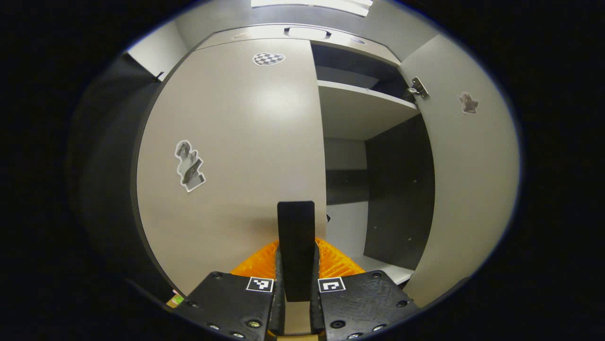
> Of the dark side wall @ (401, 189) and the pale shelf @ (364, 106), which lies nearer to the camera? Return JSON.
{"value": "pale shelf"}
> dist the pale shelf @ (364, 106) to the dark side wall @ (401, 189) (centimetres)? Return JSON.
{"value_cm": 24.7}
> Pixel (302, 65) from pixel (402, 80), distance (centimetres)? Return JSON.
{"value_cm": 26.8}
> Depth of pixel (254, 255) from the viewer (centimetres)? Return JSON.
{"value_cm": 9.9}
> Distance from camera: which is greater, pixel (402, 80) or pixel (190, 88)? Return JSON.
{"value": "pixel (402, 80)"}
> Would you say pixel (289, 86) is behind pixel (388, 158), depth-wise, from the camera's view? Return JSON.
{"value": false}
